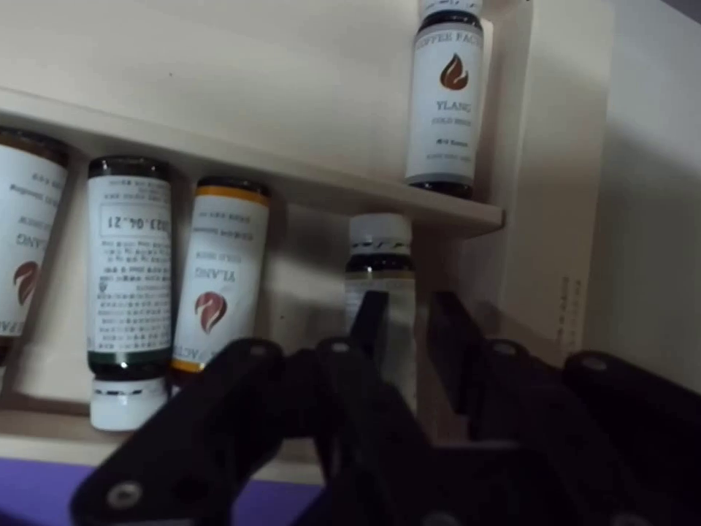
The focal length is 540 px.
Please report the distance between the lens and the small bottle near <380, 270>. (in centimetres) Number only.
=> 17.5
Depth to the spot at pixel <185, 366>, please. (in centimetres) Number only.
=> 15.5
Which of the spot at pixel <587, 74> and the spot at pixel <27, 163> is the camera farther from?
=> spot at pixel <587, 74>
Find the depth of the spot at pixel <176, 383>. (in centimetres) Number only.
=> 15.7
